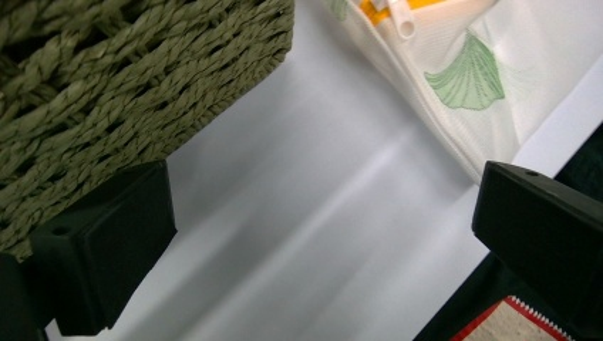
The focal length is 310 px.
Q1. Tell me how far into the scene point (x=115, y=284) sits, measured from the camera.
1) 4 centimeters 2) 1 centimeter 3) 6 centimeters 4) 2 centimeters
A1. 3) 6 centimeters

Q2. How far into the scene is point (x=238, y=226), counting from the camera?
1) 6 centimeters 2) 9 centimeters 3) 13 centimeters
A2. 3) 13 centimeters

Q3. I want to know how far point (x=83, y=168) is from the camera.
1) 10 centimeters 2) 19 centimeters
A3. 1) 10 centimeters

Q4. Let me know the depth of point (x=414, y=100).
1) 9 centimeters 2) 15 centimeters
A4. 2) 15 centimeters

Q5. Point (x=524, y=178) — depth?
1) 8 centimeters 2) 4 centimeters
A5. 1) 8 centimeters

